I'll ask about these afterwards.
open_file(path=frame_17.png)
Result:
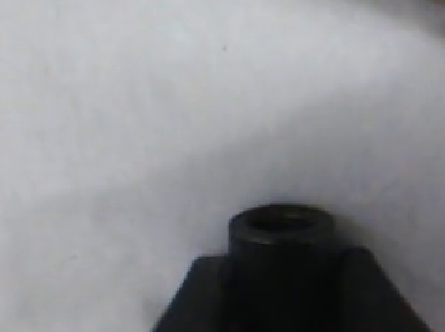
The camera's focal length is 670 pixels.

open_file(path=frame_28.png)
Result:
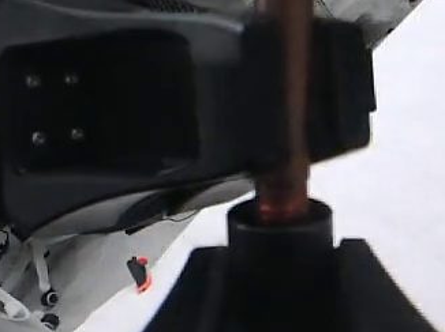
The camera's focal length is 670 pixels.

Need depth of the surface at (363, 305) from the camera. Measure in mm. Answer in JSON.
{"value_mm": 96}
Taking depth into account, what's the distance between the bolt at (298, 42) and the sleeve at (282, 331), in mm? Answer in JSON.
{"value_mm": 45}
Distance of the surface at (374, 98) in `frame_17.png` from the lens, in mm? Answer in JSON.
{"value_mm": 102}
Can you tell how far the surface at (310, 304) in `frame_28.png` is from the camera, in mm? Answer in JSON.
{"value_mm": 106}
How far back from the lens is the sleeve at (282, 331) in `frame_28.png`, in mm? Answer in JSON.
{"value_mm": 106}
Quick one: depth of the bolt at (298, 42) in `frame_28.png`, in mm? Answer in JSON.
{"value_mm": 101}
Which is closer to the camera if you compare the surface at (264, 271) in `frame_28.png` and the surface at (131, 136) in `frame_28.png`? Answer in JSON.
{"value": "surface at (264, 271) in `frame_28.png`"}
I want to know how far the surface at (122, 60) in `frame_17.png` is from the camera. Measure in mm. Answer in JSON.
{"value_mm": 103}
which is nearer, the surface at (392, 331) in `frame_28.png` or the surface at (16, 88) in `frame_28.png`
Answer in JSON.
{"value": "surface at (392, 331) in `frame_28.png`"}
